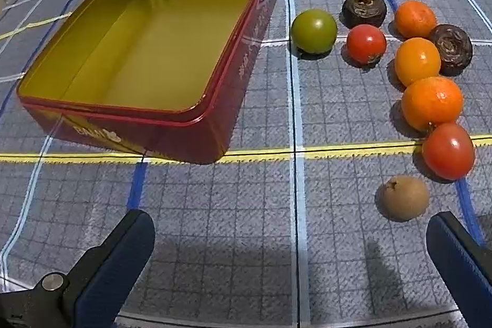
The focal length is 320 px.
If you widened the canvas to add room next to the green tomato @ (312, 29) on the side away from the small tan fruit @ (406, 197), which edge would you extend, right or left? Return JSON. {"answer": "left"}
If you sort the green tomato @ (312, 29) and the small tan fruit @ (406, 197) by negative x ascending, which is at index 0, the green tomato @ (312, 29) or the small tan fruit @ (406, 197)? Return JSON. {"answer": "the small tan fruit"}
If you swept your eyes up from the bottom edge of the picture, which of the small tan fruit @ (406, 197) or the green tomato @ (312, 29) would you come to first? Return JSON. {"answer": "the small tan fruit"}
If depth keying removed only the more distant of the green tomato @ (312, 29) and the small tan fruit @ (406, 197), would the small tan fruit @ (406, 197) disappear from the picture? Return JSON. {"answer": "no"}
